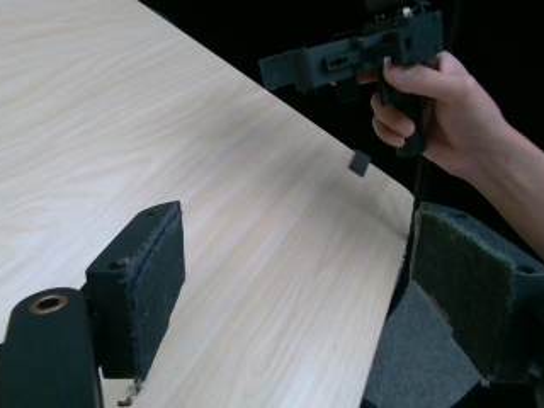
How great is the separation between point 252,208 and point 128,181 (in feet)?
0.340

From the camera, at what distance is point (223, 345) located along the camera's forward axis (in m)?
0.234

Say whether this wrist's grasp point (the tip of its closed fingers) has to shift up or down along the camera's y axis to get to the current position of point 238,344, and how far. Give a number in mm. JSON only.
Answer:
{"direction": "down", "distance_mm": 83}

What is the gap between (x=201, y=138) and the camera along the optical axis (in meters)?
0.354

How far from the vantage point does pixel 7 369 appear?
0.050 m

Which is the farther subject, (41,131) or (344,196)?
(344,196)

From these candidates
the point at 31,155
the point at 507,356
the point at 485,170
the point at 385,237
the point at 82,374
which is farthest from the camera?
the point at 385,237

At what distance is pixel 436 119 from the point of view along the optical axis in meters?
0.304

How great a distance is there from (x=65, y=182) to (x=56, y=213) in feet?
0.093

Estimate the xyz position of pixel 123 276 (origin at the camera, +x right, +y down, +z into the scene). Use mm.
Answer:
(-27, 13, 67)

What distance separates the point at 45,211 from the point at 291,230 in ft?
0.615

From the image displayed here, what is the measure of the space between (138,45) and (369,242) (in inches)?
13.06

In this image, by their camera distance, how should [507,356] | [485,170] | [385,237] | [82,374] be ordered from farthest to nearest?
1. [385,237]
2. [485,170]
3. [507,356]
4. [82,374]

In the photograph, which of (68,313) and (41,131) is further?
(41,131)

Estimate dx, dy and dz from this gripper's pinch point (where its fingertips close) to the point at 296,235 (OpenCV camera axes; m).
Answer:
(0.013, 0.020, 0.208)

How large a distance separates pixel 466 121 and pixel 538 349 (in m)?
0.248

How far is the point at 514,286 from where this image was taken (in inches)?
2.66

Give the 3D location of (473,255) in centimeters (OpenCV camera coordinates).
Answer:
(4.2, 1.1, 7.7)

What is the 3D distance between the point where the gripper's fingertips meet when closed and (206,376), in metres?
0.148

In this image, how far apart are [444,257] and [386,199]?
13.48 inches

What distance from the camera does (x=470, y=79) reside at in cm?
26.7

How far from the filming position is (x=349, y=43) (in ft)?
0.797

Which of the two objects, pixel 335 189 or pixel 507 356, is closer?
pixel 507 356

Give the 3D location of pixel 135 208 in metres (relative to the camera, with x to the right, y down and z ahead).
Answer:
(-0.102, 0.003, 0.272)

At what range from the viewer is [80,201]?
0.258m

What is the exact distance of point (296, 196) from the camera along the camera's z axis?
1.169ft

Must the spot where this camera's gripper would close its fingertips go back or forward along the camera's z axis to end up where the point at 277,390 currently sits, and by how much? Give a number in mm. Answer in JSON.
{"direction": "forward", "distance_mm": 116}
